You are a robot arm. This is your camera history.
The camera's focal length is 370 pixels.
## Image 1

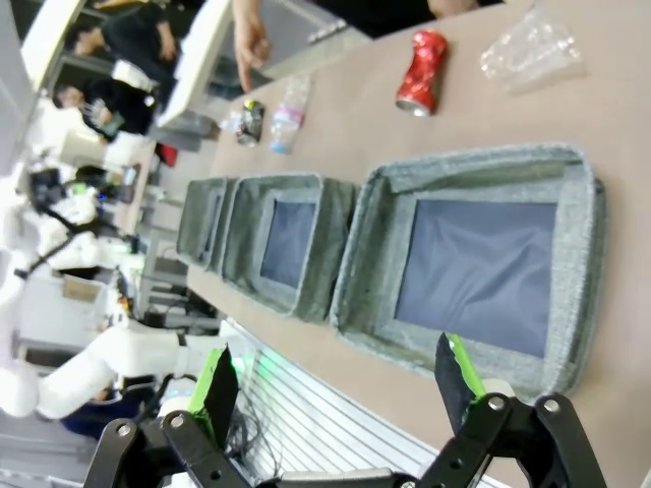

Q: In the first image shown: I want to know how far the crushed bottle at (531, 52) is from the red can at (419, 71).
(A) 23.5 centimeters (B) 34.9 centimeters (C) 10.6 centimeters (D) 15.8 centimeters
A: D
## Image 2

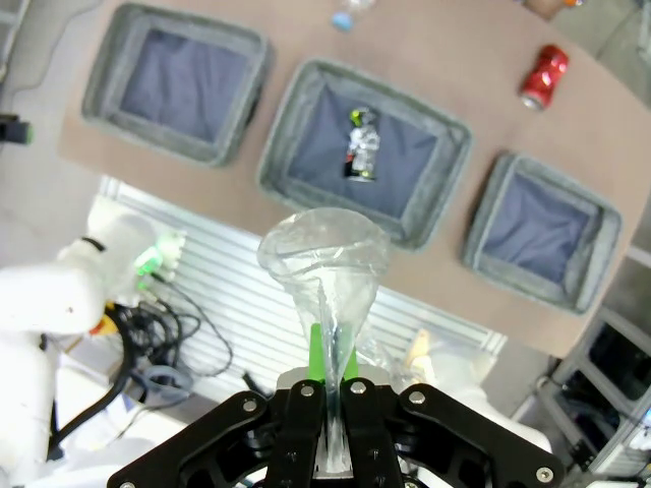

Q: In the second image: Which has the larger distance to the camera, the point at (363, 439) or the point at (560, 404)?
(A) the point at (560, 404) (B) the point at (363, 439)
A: A
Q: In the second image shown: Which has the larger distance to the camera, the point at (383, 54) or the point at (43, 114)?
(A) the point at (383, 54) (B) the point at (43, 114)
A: B
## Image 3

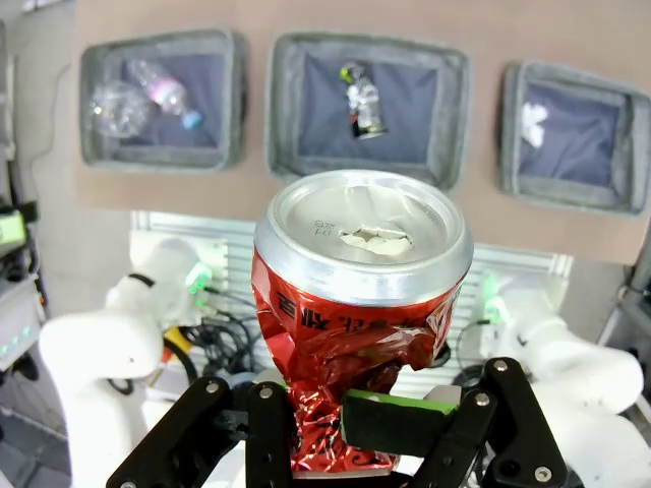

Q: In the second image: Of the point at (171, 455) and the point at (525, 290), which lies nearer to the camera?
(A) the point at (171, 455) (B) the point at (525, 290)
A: A
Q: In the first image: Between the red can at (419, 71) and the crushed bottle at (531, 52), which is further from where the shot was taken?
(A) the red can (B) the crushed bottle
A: A
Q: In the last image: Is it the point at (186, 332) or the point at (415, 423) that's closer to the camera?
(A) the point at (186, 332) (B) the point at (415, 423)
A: B
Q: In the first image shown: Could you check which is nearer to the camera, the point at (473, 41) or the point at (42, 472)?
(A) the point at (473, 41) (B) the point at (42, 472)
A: A
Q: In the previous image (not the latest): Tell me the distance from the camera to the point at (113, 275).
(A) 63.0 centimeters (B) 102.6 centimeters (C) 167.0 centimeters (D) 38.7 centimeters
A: A
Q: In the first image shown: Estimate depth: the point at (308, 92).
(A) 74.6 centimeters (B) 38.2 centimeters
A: A
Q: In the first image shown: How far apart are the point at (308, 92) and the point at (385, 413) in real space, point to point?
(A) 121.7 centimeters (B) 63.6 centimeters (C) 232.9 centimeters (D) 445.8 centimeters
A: B
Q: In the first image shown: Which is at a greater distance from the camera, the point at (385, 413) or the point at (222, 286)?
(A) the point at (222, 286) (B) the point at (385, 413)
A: A
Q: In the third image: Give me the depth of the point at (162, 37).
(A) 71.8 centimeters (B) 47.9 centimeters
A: B
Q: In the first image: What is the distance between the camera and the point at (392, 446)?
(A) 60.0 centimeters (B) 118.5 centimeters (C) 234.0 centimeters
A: A
